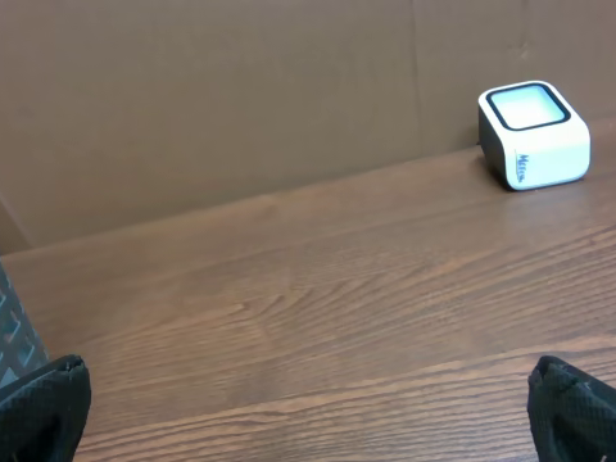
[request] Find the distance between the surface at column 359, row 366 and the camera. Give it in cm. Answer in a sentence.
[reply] Measured from the camera, the surface at column 359, row 366 is 31.0 centimetres away.
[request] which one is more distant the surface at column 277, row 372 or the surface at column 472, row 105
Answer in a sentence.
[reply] Of the surface at column 277, row 372 and the surface at column 472, row 105, the more remote from the camera is the surface at column 472, row 105.
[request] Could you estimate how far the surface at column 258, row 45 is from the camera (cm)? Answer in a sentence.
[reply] In camera coordinates, the surface at column 258, row 45 has a depth of 54.4 centimetres.
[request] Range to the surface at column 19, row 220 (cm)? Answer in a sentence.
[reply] In camera coordinates, the surface at column 19, row 220 has a depth of 66.1 centimetres.
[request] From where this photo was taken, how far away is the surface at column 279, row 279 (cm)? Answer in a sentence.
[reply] From the lens, the surface at column 279, row 279 is about 43.1 centimetres away.
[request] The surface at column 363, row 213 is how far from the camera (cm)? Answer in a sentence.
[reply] The z-distance from the camera to the surface at column 363, row 213 is 51.3 centimetres.
